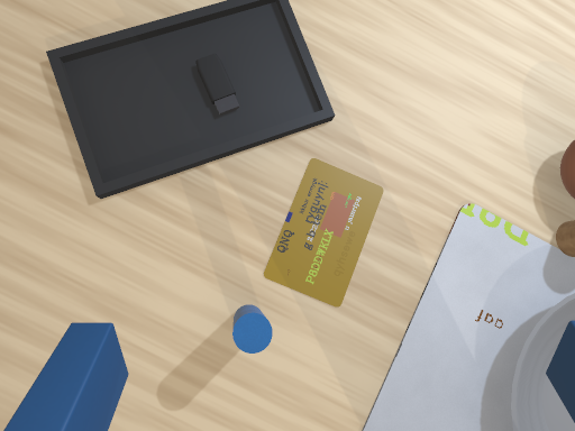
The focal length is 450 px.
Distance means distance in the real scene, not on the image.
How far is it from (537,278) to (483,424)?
103 millimetres

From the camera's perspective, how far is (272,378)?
276 mm

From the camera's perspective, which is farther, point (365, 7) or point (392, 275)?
point (365, 7)

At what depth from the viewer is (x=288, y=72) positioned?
11.90 inches

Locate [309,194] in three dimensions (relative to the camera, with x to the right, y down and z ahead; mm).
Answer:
(14, -14, 294)

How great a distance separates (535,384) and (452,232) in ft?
0.353

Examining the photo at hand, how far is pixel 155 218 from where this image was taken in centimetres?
28.2

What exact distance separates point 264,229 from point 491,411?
0.187 m

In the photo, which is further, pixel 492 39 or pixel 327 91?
pixel 492 39

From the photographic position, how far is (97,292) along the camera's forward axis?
0.891 feet

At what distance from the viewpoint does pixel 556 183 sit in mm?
317

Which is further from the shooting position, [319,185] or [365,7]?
[365,7]

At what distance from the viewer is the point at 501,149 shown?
31.6 cm

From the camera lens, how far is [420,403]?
0.926 feet

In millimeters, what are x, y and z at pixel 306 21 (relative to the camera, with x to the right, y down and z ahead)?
(13, -136, 312)

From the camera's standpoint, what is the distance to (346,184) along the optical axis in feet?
0.979

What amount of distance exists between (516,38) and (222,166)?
23.6cm
